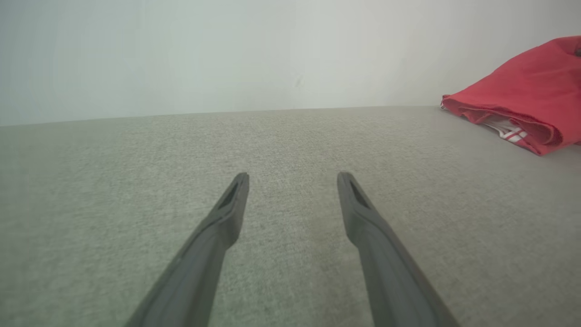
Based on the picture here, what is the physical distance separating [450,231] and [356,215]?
93 mm

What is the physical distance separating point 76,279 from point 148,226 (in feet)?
0.115

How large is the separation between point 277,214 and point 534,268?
15.0 centimetres

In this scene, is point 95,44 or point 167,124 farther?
point 95,44

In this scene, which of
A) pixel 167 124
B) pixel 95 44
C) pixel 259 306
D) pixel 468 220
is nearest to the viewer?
pixel 259 306

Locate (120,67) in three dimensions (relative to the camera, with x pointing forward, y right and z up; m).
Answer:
(0.354, -0.285, 0.175)

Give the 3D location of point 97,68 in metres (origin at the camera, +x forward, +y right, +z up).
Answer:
(0.343, -0.317, 0.170)

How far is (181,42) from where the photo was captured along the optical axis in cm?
36.7

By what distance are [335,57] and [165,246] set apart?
0.497 metres

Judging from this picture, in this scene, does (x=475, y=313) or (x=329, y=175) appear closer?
(x=475, y=313)

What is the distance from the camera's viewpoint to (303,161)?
183mm

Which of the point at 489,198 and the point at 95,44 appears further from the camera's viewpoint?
the point at 95,44

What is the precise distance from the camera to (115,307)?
0.082 m

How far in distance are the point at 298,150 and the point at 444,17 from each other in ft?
1.995

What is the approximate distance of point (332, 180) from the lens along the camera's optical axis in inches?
6.42

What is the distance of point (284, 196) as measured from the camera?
143 mm

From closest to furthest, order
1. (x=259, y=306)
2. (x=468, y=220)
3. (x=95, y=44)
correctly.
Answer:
(x=259, y=306), (x=468, y=220), (x=95, y=44)

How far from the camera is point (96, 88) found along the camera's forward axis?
357 mm

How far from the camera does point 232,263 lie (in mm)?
103

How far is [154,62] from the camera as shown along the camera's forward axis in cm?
36.9

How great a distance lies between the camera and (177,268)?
62 mm

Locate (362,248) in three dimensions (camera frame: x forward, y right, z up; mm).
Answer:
(77, 25, -27)

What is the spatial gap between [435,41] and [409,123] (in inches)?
16.40
